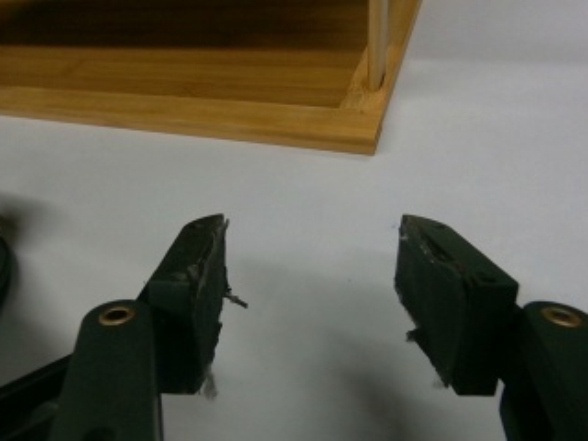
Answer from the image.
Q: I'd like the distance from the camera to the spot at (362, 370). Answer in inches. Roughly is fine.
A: It's 5 in away.
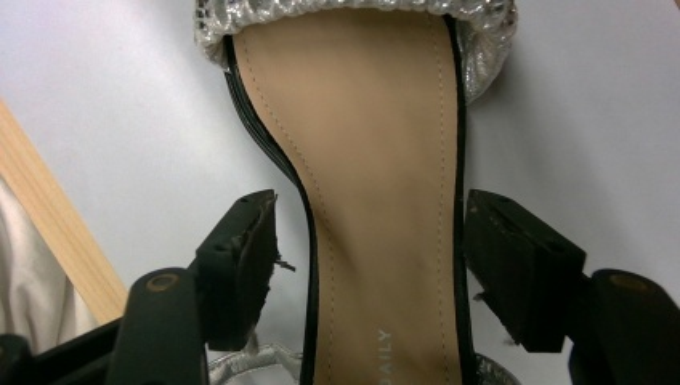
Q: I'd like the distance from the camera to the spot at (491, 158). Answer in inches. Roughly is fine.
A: It's 5 in away.
